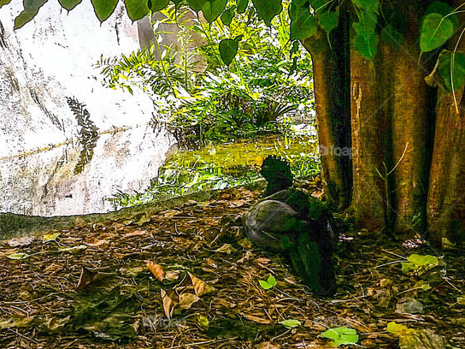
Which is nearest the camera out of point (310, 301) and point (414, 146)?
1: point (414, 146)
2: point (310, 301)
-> 2: point (310, 301)
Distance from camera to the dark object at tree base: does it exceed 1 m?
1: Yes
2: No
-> 1: Yes
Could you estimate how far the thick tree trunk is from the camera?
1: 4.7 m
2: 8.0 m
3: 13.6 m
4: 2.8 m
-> 4: 2.8 m
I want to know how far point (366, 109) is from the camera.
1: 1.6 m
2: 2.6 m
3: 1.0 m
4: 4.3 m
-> 2: 2.6 m
